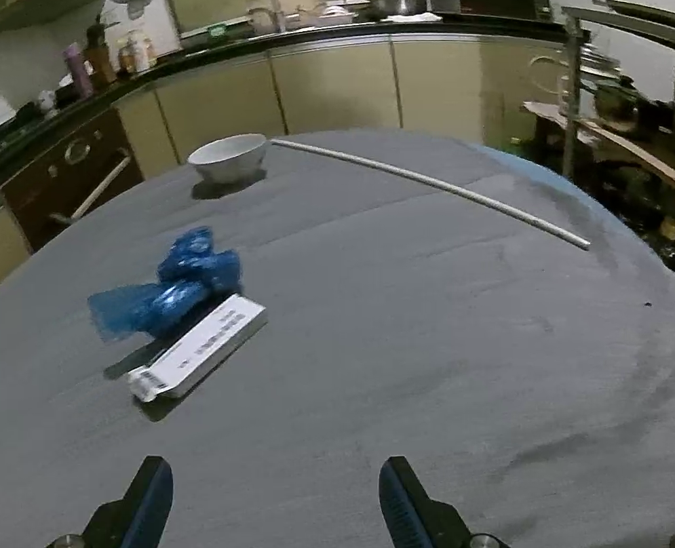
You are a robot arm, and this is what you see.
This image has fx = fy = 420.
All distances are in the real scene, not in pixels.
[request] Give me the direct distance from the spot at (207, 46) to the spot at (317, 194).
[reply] approximately 1601 mm
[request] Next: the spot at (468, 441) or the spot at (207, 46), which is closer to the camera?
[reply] the spot at (468, 441)
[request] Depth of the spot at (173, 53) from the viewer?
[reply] approximately 1700 mm
